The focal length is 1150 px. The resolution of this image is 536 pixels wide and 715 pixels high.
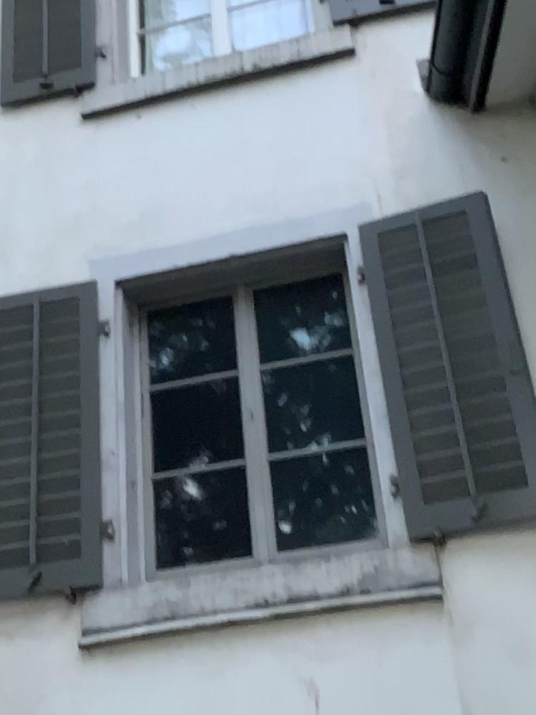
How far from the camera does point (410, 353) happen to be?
4.65 metres

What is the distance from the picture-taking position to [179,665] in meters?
4.47

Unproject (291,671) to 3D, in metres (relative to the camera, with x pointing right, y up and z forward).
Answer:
(0.08, -1.13, 4.35)

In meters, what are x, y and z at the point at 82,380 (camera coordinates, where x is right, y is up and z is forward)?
(-0.80, -0.10, 4.96)

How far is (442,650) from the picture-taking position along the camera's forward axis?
4245mm

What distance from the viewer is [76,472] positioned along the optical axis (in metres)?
4.84

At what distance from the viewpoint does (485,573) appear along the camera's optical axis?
4.31m

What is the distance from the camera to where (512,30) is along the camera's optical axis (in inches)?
183

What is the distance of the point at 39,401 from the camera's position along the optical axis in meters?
4.99

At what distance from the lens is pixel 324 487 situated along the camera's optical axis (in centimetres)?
482

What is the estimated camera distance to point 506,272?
184 inches

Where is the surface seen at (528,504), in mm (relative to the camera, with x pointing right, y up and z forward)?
(944, -525, 4341)
